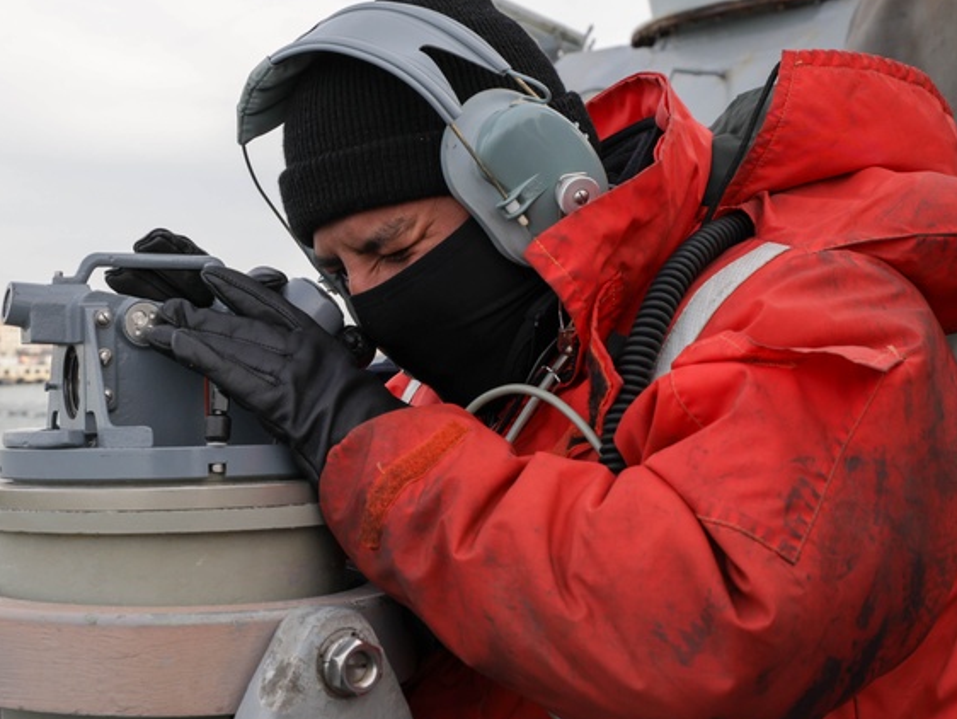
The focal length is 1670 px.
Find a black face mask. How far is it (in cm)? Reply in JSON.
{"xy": [462, 317], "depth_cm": 122.3}
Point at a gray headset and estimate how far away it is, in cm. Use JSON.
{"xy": [482, 128], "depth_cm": 114.2}
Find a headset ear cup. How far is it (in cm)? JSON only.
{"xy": [518, 167], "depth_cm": 112.8}
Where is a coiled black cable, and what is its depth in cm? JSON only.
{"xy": [663, 316], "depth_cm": 109.4}
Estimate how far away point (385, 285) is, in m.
1.226
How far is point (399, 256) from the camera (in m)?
1.236
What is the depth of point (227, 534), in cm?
108.5
